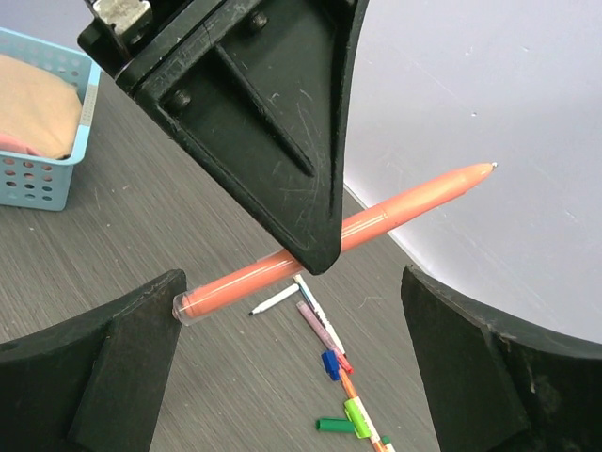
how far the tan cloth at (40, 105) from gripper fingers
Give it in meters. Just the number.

0.404

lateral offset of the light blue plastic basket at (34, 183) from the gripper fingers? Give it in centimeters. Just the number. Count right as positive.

-25.7

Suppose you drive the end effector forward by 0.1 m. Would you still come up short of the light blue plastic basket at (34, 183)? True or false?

True.

